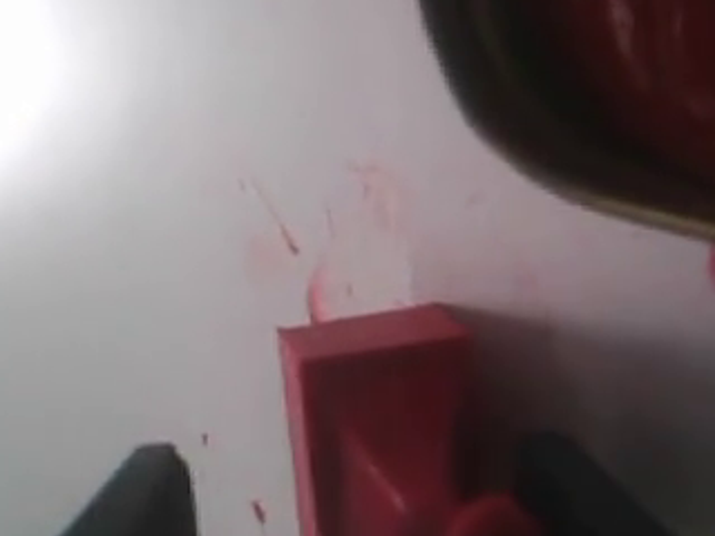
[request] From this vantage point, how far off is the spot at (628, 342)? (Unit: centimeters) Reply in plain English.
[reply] Close to 12 cm.
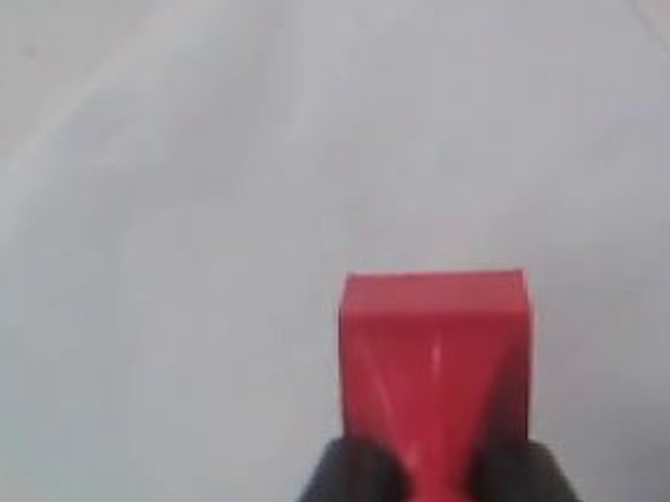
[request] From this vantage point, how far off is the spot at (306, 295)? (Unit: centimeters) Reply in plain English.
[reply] Close to 16 cm.
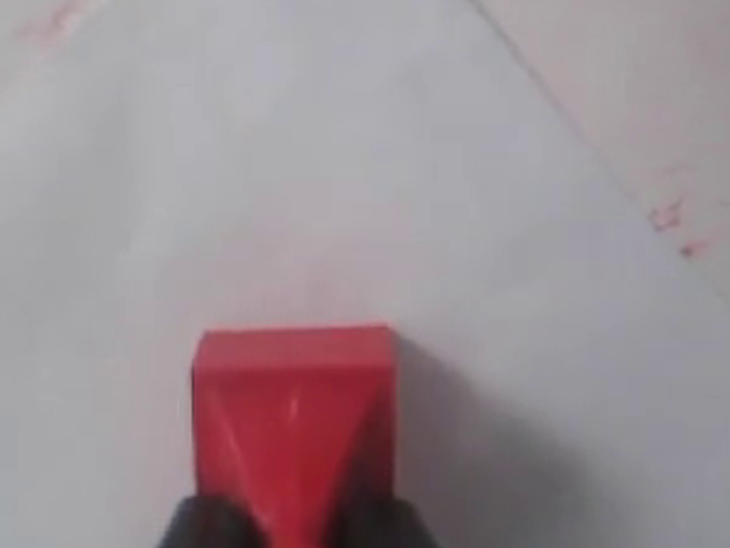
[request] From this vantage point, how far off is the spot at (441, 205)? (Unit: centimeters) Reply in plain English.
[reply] Close to 13 cm.
